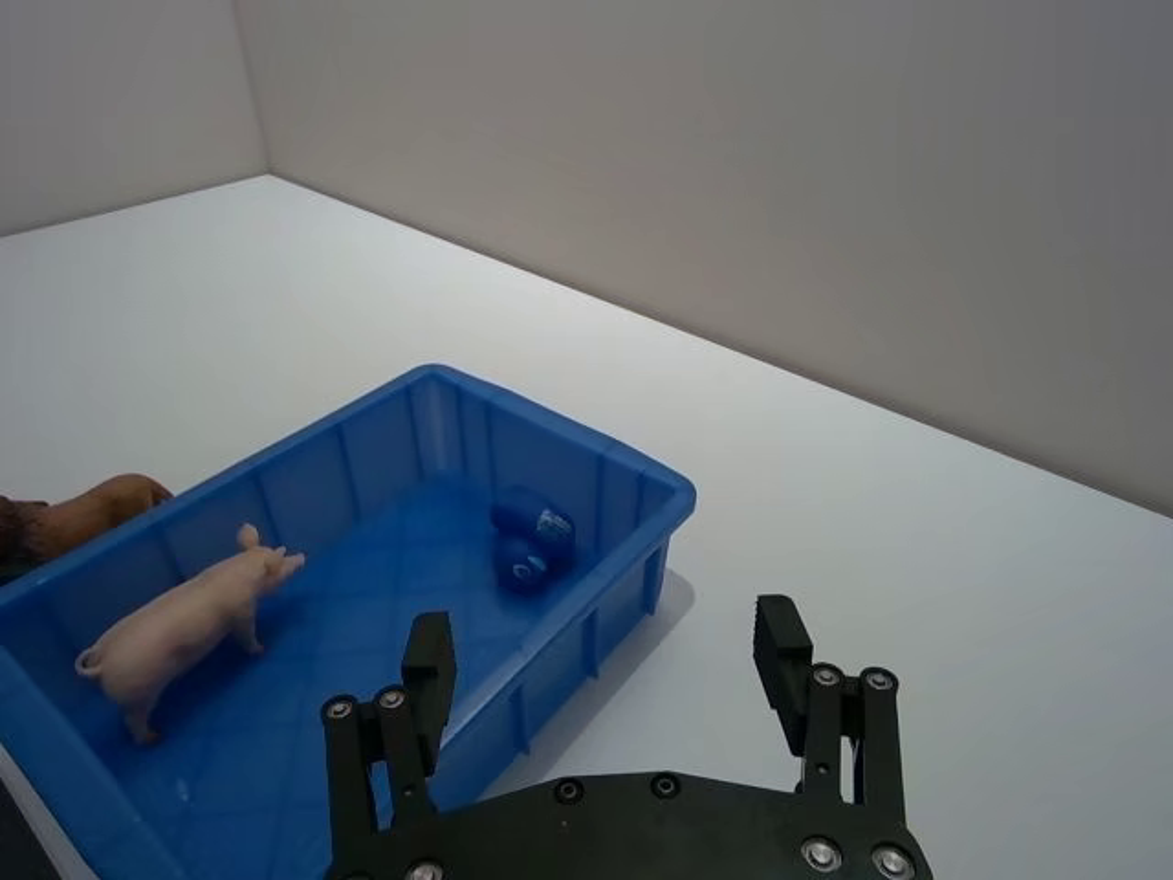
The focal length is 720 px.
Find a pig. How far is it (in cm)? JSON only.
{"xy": [184, 624], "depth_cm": 29.4}
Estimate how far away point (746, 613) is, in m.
0.360
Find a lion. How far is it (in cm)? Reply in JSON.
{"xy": [81, 514], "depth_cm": 34.7}
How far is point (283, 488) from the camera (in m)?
0.348
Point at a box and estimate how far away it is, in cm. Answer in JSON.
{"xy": [633, 486], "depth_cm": 34.6}
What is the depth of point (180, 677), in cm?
31.7
